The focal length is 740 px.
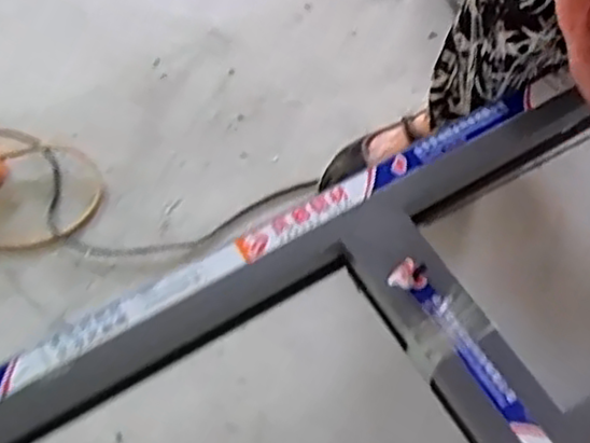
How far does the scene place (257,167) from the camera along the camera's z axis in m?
1.06

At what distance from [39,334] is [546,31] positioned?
71.0cm

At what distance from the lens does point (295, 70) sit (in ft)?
3.84

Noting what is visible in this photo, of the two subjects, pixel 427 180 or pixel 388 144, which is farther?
pixel 388 144

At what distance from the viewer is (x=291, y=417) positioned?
2.857 feet

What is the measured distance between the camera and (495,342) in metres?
0.67

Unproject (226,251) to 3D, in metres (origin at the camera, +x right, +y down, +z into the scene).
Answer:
(-0.068, 0.031, 0.758)

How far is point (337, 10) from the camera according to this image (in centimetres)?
122.9

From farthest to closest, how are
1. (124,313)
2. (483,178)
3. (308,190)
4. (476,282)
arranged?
(308,190), (476,282), (483,178), (124,313)

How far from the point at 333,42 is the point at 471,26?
0.43 m

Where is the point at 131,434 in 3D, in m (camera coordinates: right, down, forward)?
(-0.187, 0.247, 0.870)

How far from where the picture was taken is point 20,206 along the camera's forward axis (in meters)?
1.08

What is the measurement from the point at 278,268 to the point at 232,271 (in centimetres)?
4.8

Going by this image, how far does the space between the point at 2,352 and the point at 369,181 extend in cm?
51.5

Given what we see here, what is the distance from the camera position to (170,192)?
1.06 metres

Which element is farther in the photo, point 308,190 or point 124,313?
point 308,190

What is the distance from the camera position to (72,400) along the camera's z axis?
0.73 metres

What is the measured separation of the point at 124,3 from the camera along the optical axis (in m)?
1.31

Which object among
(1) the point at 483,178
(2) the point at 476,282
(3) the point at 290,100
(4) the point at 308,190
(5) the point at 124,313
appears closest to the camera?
(5) the point at 124,313

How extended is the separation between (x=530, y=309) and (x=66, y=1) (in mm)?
937

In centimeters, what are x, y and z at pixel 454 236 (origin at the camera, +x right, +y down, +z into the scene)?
(21.7, 2.0, 98.2)

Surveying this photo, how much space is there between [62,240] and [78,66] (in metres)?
0.35
